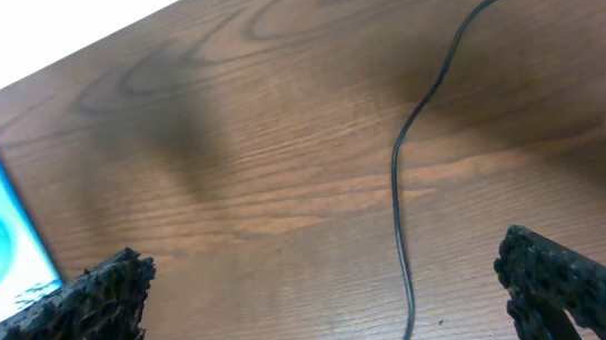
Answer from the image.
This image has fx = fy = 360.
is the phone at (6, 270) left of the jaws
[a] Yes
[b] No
a
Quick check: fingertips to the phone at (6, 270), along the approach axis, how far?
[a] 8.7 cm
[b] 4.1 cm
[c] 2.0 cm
a
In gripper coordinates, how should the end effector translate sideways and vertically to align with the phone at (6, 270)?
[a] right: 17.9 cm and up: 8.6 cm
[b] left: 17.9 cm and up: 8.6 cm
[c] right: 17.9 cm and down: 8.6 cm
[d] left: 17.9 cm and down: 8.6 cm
d
